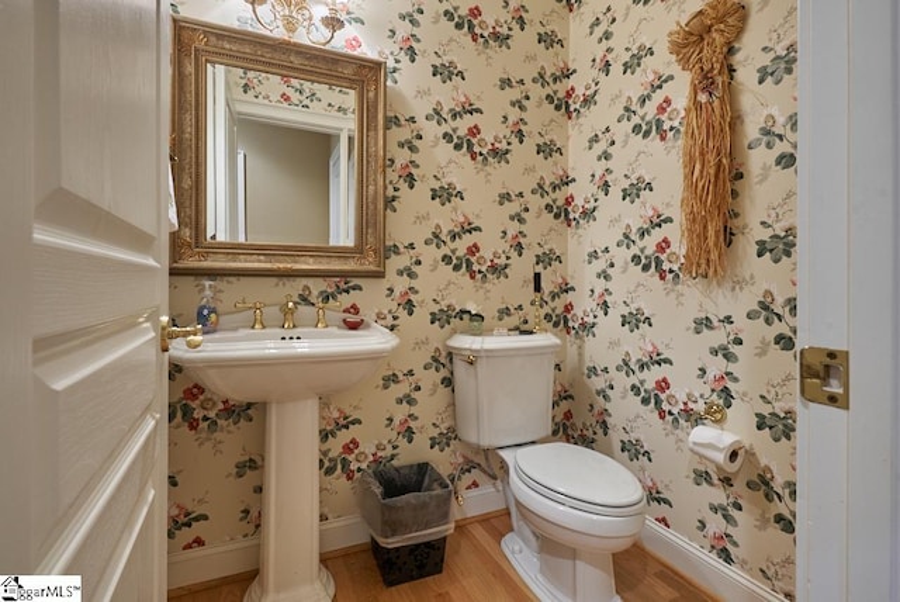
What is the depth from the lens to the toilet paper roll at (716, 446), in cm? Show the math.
Edges: (690, 431), (743, 462)
True span parallel to the image plane ≈ 18.8 cm
Apparent span = sqrt((743 - 690)^2 + (462 - 431)^2) = 61 px
Focal length ≈ 400 px
Distance = focal length * true span / apparent span = 400 * 18.8 / 61 = 123.3 cm
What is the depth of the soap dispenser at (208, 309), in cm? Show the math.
Edges: (207, 279), (207, 333)
True span parallel to the image plane ≈ 17.8 cm
Apparent span = 333 - 279 = 54 px
Distance = focal length * true span / apparent span = 400 * 17.8 / 54 = 131.9 cm
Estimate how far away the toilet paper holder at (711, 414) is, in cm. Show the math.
Edges: (699, 414), (727, 414)
True span parallel to the image plane ≈ 9.1 cm
Apparent span = 727 - 699 = 28 px
Distance = focal length * true span / apparent span = 400 * 9.1 / 28 = 130.0 cm
